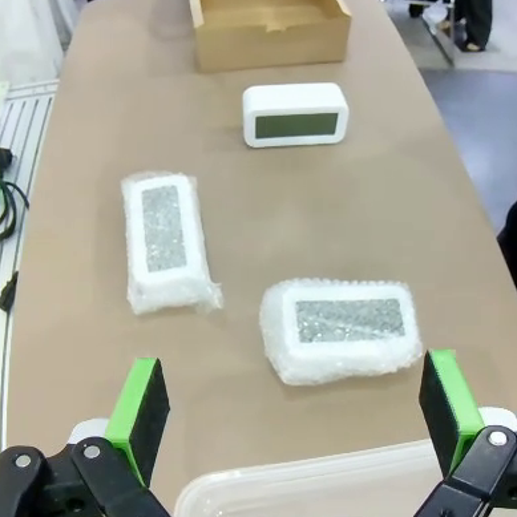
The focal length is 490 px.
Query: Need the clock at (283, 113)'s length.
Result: 5.3 in
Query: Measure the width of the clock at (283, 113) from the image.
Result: 3.3 in
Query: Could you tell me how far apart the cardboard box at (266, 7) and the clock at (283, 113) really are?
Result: 14.5 in
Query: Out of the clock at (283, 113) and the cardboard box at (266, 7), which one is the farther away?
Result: the cardboard box
